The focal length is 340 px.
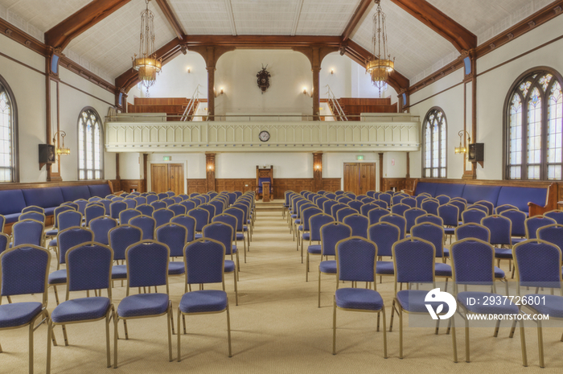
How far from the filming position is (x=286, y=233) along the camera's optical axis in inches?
414

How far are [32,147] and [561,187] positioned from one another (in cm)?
1674

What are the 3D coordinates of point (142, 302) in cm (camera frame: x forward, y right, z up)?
(347, -143, -118)

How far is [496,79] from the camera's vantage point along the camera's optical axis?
12.1 metres

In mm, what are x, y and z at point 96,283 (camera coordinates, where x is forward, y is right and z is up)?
(3742, -2043, -1068)

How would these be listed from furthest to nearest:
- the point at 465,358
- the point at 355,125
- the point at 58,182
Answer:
1. the point at 355,125
2. the point at 58,182
3. the point at 465,358

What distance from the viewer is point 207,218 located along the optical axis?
7.50 meters

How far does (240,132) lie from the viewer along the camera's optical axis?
1719 centimetres

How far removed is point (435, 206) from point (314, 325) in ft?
21.0

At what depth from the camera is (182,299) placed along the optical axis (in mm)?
3570

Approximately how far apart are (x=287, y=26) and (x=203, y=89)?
876cm

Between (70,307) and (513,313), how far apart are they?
4296 millimetres

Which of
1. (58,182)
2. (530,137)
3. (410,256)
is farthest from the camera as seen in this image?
(58,182)

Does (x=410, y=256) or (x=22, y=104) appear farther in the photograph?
(x=22, y=104)

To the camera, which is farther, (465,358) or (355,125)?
(355,125)

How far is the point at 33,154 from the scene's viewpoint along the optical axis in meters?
12.1

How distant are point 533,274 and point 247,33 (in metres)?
17.6

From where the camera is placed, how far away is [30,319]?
3143 millimetres

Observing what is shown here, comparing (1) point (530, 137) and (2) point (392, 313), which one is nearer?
(2) point (392, 313)

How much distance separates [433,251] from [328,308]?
1598 millimetres

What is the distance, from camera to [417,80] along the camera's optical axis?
18.4 meters

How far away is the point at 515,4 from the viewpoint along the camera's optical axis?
1062 centimetres

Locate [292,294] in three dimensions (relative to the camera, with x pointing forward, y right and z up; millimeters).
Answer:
(5156, 166, -1644)
